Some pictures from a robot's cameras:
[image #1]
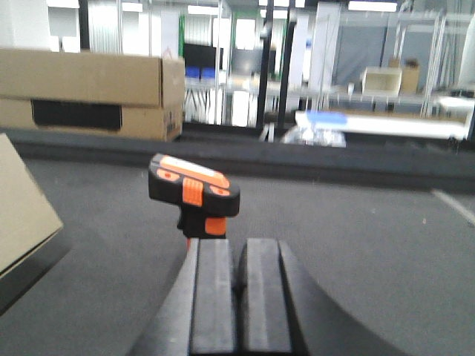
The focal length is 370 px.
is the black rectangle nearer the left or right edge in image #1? left
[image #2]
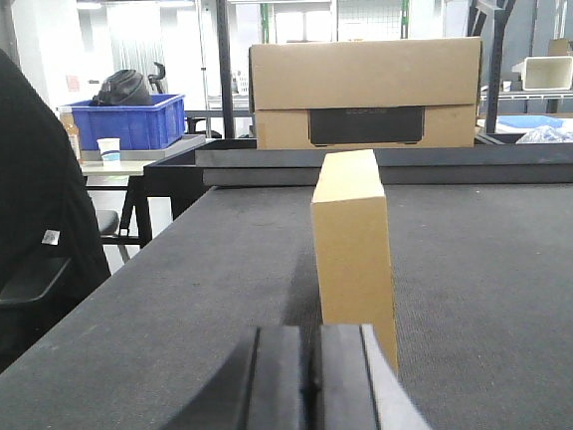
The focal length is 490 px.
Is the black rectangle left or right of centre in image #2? right
